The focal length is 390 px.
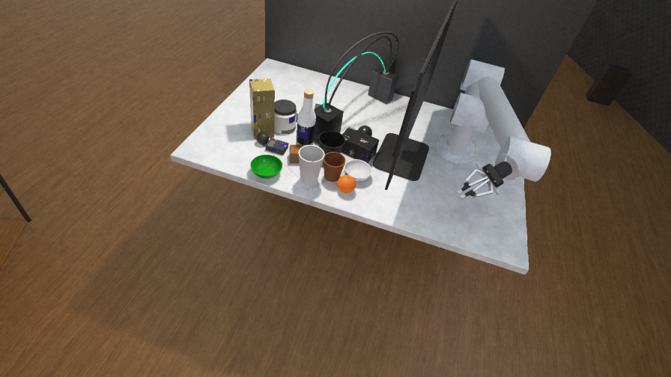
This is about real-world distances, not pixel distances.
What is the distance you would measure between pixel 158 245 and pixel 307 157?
106.2 centimetres

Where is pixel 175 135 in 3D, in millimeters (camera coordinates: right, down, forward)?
(-1006, -337, 2461)

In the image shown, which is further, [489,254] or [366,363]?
[366,363]

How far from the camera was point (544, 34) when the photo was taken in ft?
4.590

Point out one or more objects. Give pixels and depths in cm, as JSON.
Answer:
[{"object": "bowl", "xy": [266, 166], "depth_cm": 129.3}, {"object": "box", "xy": [359, 145], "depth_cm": 133.7}, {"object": "bottle", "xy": [306, 120], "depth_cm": 126.5}, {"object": "monitor", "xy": [413, 147], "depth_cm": 145.2}]

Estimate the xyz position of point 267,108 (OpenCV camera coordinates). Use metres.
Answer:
(-0.227, -0.267, 1.310)

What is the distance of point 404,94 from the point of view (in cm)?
172.2

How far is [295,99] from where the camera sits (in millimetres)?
1597

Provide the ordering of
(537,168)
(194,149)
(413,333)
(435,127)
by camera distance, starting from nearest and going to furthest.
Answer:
(537,168) < (194,149) < (435,127) < (413,333)

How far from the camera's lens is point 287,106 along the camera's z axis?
54.40 inches

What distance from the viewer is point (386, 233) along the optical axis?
2116mm

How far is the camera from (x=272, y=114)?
1.333m

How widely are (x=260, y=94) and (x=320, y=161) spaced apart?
30.6 centimetres

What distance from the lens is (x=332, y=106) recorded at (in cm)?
138.0

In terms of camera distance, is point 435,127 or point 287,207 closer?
point 435,127

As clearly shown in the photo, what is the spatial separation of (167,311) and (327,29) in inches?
53.99

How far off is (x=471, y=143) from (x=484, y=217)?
0.342 meters

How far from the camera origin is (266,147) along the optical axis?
134.4 cm
